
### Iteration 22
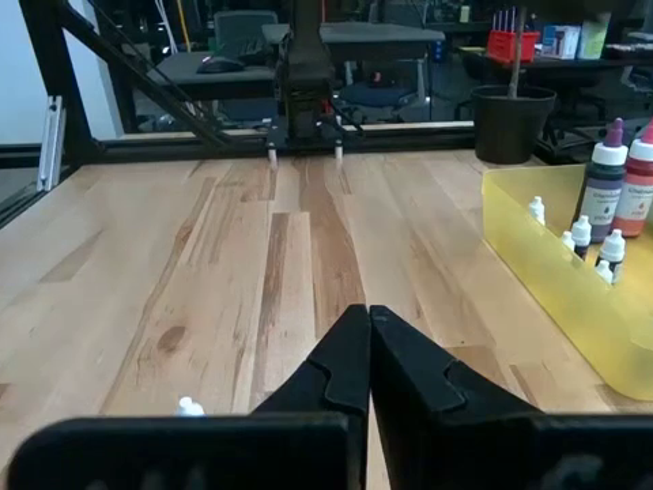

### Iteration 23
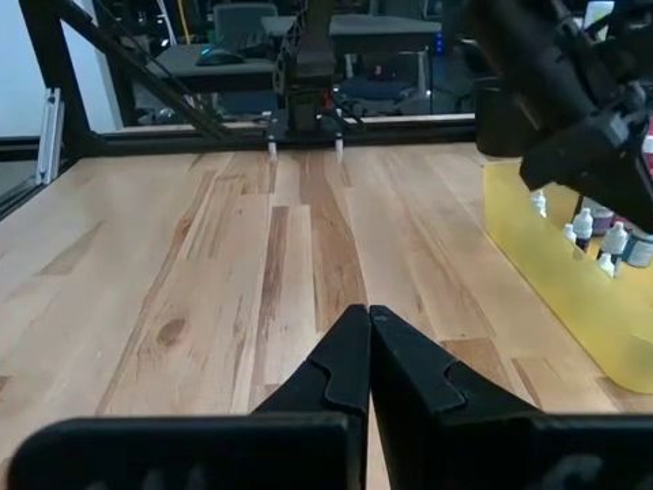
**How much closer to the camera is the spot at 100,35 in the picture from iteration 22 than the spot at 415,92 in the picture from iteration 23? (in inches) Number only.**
102.7

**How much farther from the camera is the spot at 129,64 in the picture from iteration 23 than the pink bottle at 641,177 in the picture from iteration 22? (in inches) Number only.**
11.3


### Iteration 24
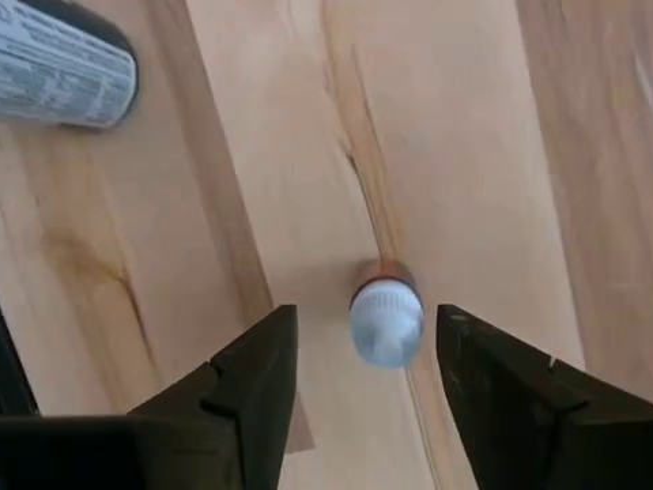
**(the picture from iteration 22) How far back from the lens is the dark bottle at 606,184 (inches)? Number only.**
16.5

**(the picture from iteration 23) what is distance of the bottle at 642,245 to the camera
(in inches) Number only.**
13.1

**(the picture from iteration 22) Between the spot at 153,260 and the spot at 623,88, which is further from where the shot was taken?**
spot at 623,88

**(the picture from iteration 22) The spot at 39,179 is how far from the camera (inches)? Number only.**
25.5

